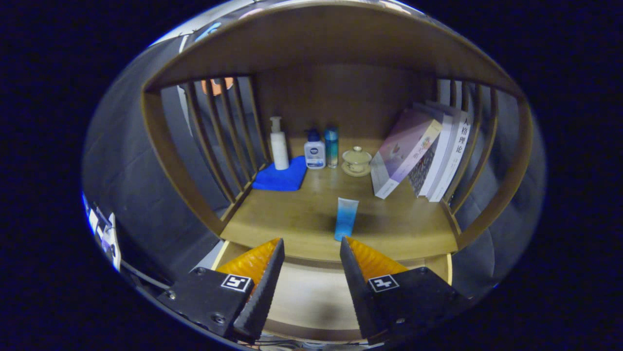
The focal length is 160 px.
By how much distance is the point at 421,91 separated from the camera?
0.29m

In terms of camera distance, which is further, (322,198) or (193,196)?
(322,198)

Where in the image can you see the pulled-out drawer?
[311, 297]

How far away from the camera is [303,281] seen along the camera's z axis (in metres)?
0.29

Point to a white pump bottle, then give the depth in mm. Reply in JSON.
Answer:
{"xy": [279, 145], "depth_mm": 444}

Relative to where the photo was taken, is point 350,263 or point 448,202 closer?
point 350,263

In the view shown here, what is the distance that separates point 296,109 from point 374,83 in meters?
0.24

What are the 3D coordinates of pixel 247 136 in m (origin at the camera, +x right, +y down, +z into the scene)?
(-0.187, -0.130, 0.391)

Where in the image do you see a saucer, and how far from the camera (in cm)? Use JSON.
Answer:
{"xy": [350, 172], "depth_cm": 43.2}

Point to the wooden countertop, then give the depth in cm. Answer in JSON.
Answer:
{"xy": [292, 214], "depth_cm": 34.2}

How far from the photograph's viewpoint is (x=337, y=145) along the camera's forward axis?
1.451 feet

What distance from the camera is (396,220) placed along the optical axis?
294 millimetres

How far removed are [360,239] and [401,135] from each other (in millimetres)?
285

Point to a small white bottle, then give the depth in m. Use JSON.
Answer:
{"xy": [315, 152], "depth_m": 0.446}

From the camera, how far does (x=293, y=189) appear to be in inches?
16.06

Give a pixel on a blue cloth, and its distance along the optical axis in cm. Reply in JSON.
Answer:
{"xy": [282, 178], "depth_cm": 42.2}

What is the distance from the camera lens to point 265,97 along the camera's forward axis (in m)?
0.39

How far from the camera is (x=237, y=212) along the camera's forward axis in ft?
1.15

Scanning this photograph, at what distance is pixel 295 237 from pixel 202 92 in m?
1.02

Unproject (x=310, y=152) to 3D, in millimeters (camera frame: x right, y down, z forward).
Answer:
(-14, -83, 450)

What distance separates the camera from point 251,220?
13.01 inches

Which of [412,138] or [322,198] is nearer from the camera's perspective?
[412,138]

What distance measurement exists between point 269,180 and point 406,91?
1.568 ft
